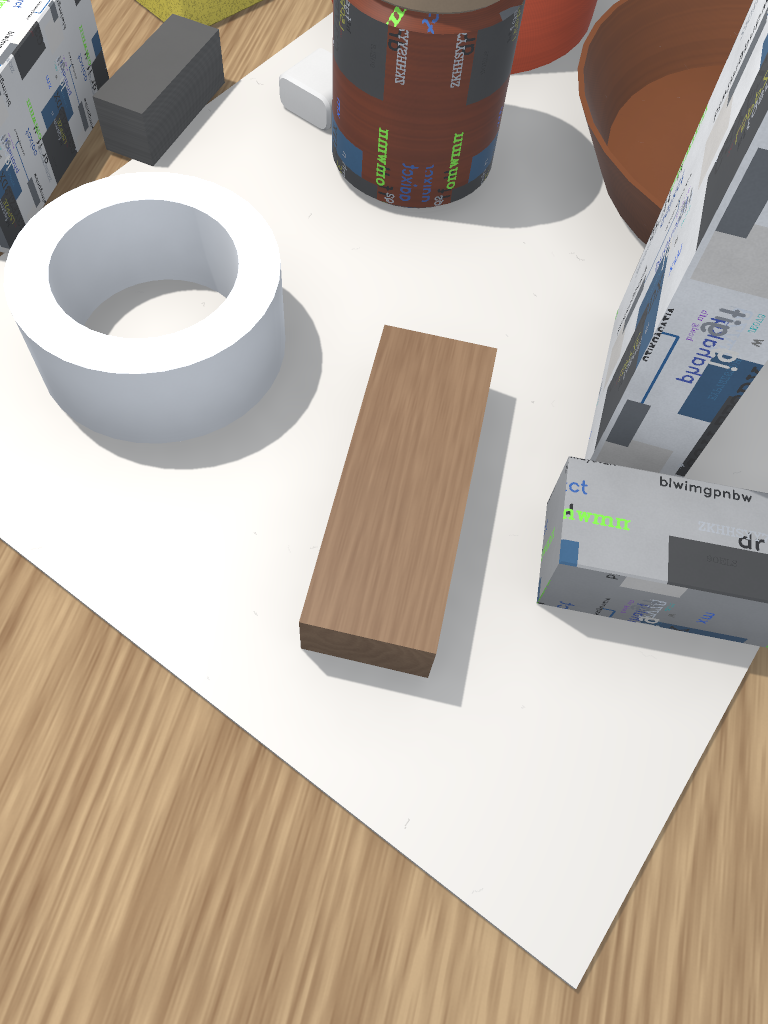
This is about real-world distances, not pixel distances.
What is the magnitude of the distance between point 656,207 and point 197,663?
284 mm

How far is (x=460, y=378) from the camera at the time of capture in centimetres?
35.9

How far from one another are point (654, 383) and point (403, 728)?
6.06 inches

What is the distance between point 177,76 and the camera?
43.6 centimetres

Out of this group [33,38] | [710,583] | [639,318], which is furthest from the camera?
[33,38]

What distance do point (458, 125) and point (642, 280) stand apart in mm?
118

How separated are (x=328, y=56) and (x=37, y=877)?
417 millimetres

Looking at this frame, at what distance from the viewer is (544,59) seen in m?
0.503

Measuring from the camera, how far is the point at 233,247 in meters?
0.364

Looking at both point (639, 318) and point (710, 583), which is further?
point (639, 318)

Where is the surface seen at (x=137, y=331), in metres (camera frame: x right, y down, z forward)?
(-0.113, -0.083, 0.395)

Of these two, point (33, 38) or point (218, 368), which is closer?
point (218, 368)

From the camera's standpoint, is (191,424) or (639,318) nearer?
(639,318)

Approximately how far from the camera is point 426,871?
0.292m

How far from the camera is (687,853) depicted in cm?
30.3

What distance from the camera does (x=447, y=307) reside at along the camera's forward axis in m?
0.413

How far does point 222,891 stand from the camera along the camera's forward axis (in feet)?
0.946

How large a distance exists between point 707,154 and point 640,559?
0.454 ft

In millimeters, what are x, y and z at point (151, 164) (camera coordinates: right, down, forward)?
(-120, -180, 446)

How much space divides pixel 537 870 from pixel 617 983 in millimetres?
42

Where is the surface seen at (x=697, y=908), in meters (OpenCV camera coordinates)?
(0.107, 0.136, 0.295)

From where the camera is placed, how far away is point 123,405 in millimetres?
343

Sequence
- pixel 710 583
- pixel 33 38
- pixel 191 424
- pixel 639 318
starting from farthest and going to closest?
pixel 33 38 > pixel 191 424 > pixel 639 318 > pixel 710 583
